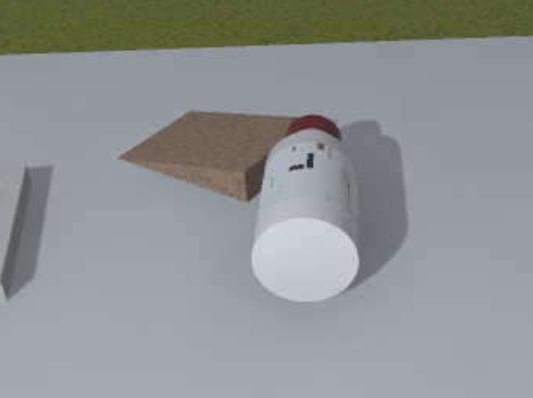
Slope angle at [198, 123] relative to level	12 deg
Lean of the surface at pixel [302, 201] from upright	88 deg
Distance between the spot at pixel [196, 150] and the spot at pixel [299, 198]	12 centimeters
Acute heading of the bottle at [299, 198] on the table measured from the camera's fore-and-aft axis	7 deg
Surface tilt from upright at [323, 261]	0 deg
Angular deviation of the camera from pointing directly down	56 deg
